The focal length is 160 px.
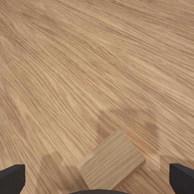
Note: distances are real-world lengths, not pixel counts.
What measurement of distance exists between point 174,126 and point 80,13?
0.264 m

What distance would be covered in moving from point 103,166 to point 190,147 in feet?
0.292

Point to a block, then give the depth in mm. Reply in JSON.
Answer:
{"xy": [110, 162], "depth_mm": 131}

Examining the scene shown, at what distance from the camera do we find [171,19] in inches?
9.18

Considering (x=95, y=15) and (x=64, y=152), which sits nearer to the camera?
(x=64, y=152)

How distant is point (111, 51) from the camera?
0.777ft

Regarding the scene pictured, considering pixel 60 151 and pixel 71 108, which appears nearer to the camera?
pixel 60 151

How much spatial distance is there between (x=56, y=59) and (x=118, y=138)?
0.587 feet

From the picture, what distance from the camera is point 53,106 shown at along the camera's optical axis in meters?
0.219

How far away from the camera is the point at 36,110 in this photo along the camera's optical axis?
0.224 m

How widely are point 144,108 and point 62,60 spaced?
154mm

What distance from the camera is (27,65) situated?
0.274 meters

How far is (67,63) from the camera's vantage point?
0.819 ft

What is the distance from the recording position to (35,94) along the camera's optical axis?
0.238 meters

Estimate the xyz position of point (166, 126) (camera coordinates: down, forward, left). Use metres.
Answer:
(0.032, 0.166, -0.075)

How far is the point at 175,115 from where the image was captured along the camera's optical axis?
168 millimetres

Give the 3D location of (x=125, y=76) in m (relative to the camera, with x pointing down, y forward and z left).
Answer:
(-0.027, 0.209, -0.038)

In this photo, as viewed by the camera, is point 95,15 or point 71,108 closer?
point 71,108
